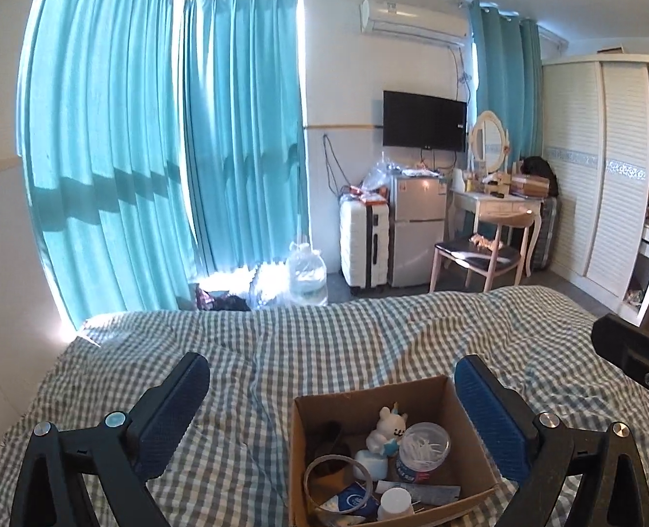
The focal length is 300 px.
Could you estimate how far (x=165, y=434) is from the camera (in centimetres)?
7.0

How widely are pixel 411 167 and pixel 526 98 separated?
145.4 centimetres

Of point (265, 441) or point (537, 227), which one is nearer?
point (265, 441)

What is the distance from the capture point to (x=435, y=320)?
60.8 cm

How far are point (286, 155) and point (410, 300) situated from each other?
5.948 ft

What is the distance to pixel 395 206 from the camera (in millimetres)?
1946

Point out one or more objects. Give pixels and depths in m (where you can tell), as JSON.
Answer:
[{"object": "white suitcase", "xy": [364, 244], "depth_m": 1.971}, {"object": "wardrobe", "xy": [603, 171]}, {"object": "small fridge", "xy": [417, 229], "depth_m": 2.013}, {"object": "checked bed cover", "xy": [343, 342], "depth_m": 0.598}, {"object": "white cap", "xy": [395, 503], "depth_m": 0.228}, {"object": "open cardboard box", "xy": [373, 525], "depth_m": 0.203}]

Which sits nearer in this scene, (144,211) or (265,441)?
(265,441)

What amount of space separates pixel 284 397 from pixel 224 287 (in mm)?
1799

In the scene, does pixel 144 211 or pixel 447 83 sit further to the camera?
pixel 447 83

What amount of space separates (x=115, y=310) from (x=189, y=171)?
1.321 m

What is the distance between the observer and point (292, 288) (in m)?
1.786

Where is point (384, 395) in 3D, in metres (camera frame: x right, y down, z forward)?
(0.081, 0.178, 0.375)

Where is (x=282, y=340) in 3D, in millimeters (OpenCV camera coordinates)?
(-88, 159, 605)

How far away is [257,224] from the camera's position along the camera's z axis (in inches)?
91.81

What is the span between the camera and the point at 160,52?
134.0 centimetres

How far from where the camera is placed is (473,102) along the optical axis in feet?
6.757

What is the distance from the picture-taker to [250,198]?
7.391ft
